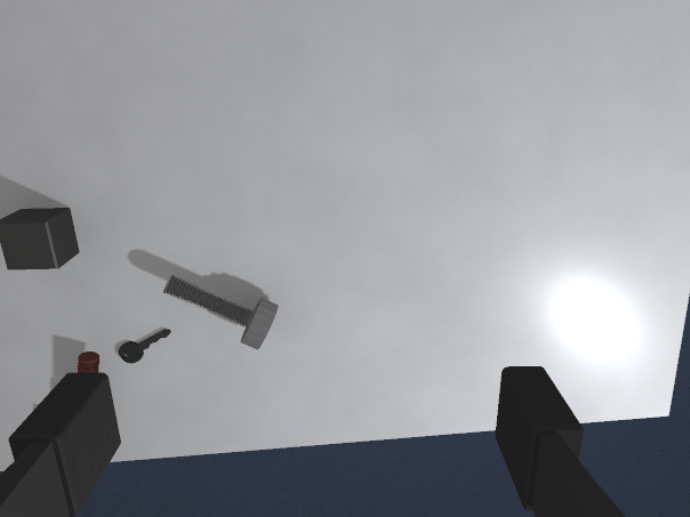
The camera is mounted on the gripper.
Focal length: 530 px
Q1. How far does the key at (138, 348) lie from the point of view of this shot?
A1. The depth is 43.9 cm.

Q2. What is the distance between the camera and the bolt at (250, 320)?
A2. Estimated at 40.6 cm.

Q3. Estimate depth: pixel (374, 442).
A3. 164.2 cm or so.

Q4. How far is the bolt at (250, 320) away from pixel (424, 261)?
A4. 14.3 cm

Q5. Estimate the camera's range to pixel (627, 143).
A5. It's about 38.7 cm away.

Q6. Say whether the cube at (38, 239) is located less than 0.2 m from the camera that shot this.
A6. Nope

